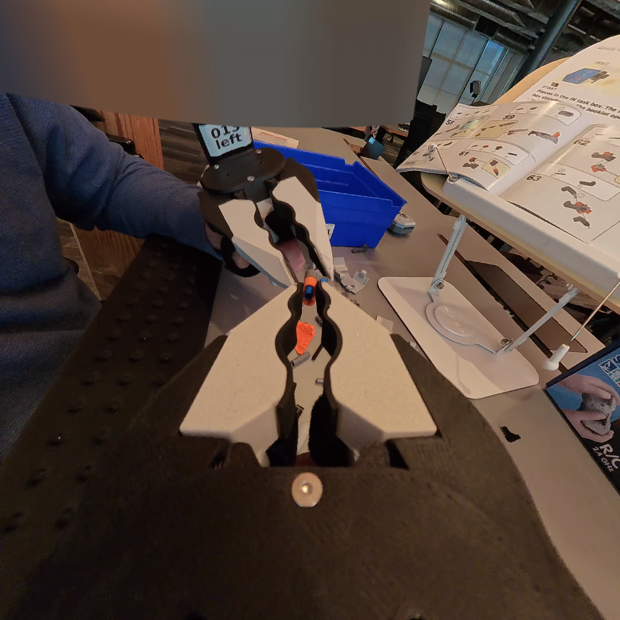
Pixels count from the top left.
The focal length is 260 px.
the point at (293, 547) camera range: 0.042 m
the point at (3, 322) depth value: 0.194 m
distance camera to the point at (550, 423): 0.311 m
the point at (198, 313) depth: 0.276 m
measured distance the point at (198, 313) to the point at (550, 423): 0.429 m
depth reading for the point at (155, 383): 0.211 m
